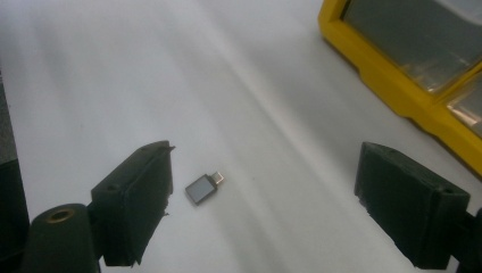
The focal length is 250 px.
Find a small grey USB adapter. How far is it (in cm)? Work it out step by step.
Pixel: (202, 187)
Endpoints: (189, 197), (220, 175)
Size in pixels = sqrt((220 - 189)**2 + (197 - 175)**2) = 38 px
True size ~ 2.6 cm
Distance from the camera = focal length * true size / size in pixels = 250 * 2.6 / 38 = 17.1 cm
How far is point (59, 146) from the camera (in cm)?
18.5
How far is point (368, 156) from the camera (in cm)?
8.0
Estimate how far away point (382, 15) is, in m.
0.212
